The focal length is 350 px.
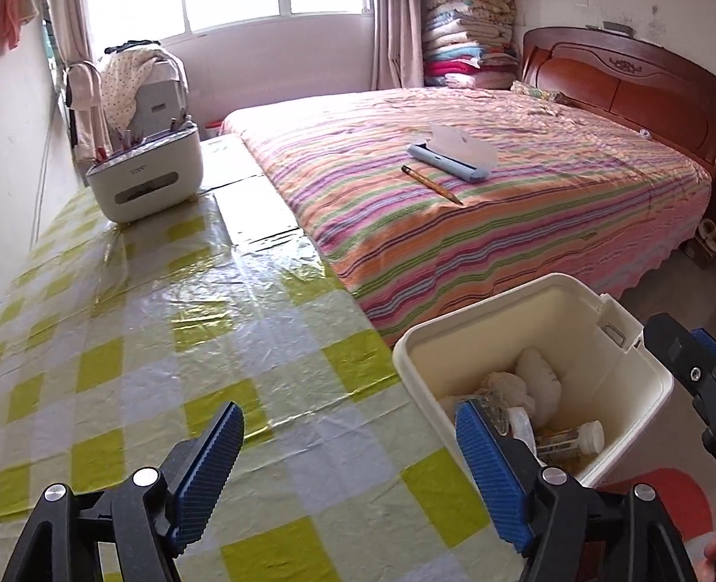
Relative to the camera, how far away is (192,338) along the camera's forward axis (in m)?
0.273

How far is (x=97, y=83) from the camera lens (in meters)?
1.056

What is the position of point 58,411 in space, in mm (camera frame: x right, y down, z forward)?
(-270, 101, 208)

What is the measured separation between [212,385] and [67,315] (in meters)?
0.267

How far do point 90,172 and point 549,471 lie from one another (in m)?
0.643

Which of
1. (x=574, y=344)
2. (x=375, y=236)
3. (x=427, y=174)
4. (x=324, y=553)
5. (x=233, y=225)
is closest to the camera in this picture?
(x=324, y=553)

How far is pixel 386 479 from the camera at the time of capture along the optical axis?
0.575 ft

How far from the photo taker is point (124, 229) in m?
0.485

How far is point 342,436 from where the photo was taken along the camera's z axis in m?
0.199

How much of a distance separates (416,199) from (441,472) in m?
0.350

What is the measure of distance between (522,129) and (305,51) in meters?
2.241

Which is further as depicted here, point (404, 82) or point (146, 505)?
point (404, 82)

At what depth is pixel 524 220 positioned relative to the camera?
473 mm

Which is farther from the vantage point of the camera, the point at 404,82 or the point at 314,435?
the point at 404,82

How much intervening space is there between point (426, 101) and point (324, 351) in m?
1.279

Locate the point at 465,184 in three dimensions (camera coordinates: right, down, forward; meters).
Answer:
(0.160, -0.160, 0.482)

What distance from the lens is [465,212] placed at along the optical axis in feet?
1.394

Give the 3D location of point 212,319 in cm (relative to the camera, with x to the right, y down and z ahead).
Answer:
(-13.1, 2.4, 29.1)

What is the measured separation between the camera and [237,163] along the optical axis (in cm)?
67.5

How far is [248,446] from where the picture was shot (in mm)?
195

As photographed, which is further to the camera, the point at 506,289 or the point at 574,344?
the point at 506,289

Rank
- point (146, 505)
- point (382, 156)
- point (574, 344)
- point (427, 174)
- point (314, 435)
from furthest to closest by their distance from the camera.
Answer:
point (382, 156) → point (427, 174) → point (574, 344) → point (314, 435) → point (146, 505)

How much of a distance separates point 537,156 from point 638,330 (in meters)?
0.514
